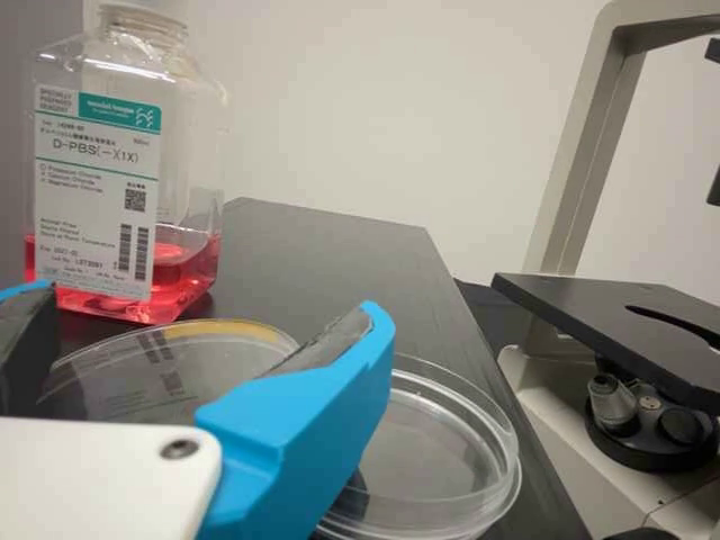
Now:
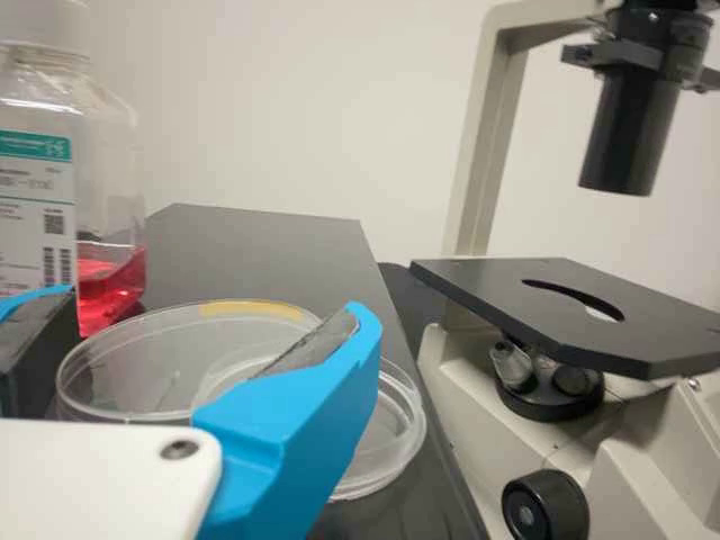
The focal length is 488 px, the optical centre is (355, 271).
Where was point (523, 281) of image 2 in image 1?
[628, 308]
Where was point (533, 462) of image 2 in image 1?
[633, 518]
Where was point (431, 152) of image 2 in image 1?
[505, 165]
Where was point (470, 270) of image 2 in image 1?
[559, 288]
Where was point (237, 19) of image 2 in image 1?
[319, 22]
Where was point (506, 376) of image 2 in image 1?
[604, 414]
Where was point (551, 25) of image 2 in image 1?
[682, 21]
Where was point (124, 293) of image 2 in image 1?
[195, 281]
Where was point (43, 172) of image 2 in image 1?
[130, 143]
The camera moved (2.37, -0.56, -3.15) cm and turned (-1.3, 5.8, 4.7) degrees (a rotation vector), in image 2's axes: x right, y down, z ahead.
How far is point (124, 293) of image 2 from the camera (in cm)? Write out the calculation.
Match in image 1: (195, 281)
Lens distortion: small
Without the rotation = (195, 281) rotated by (1.3, -5.8, -4.7) degrees = (139, 286)
Disparity in x = 139 - 124 = 15 px
Pixels from centre = 139 - 355 = -216 px
Depth = (focal length · move right - pixels from centre · move ahead) / disparity = (488 · 2.37 - (-216) · (-3.15)) / 15 = (1156.56 - 680.4) / 15 = 476.16 / 15 = 31.7 cm
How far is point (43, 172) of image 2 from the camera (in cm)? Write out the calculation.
Match in image 1: (130, 143)
Lens distortion: small
Without the rotation = (130, 143) rotated by (1.3, -5.8, -4.7) degrees = (54, 146)
Disparity in y = 146 - 172 = -26 px
Pixels from centre = 146 - 271 = -125 px
Depth = (focal length · move down - pixels from centre · move ahead) / disparity = (488 · (-0.56) - (-125) · (-3.15)) / (-26) = (-273.28 - 393.75) / (-26) = -667.03 / (-26) = 25.7 cm
